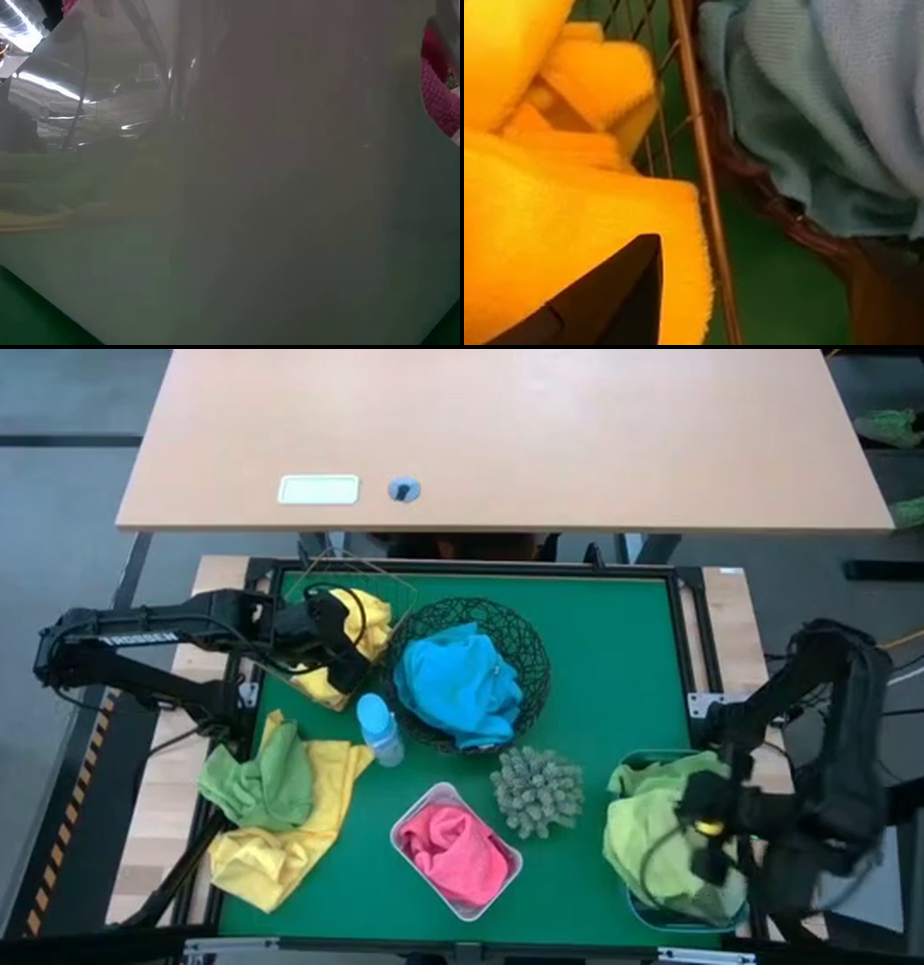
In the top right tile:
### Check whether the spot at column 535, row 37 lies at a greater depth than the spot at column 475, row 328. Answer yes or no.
Yes

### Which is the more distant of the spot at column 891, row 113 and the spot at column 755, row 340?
spot at column 755, row 340

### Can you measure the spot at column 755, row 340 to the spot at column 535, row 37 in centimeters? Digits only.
19.6

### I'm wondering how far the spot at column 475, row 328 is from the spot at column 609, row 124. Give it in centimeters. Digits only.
9.0

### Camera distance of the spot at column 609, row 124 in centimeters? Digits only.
22.3

